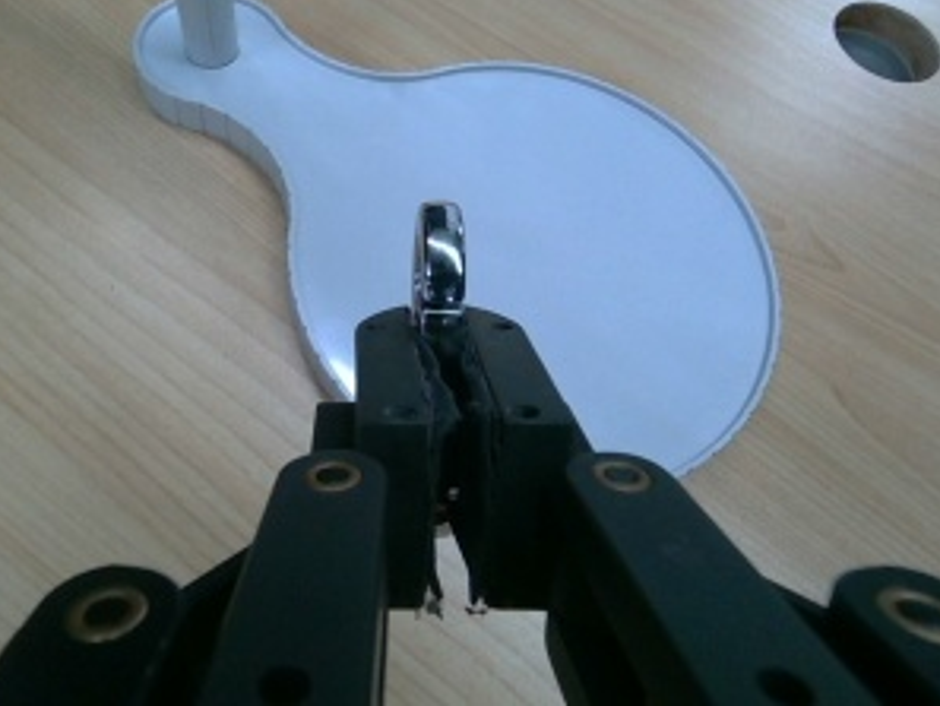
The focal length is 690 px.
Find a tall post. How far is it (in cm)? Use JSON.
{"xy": [207, 42], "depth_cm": 24.6}
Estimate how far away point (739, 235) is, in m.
0.246
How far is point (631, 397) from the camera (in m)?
0.216
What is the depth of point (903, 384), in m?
0.242
